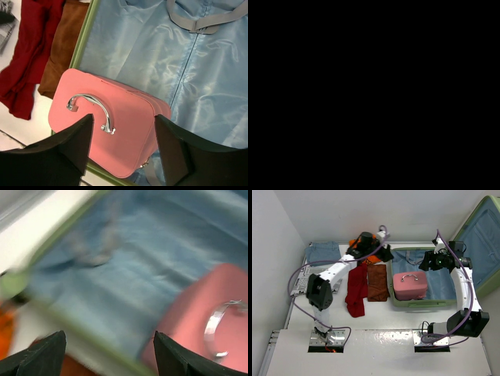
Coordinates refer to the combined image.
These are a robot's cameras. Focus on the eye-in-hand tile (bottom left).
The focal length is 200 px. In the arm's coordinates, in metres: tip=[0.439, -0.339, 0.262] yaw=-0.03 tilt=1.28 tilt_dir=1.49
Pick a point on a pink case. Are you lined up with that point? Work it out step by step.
Pink case: pixel (192, 326)
Going straight down, the gripper lands at: (91, 370)
Offset right in the picture ~ 0.123 m
Offset up in the picture ~ 0.042 m
Picture right, in the arm's axes = (cos(yaw), sin(yaw)) = (cos(-0.03), sin(-0.03)) = (1.000, -0.030)
Picture up, in the arm's axes = (-sin(yaw), cos(yaw)) = (0.030, 1.000)
Move = offset right * picture right + offset up * picture up = 0.123 * (1.000, -0.030) + 0.042 * (0.030, 1.000) = (0.124, 0.038) m
New position = tip + move = (0.439, -0.339) + (0.124, 0.038) = (0.563, -0.301) m
Length of the move = sqrt(0.124**2 + 0.038**2) = 0.130 m
Lined up (within 0.02 m)? 0.130 >= 0.02, so no
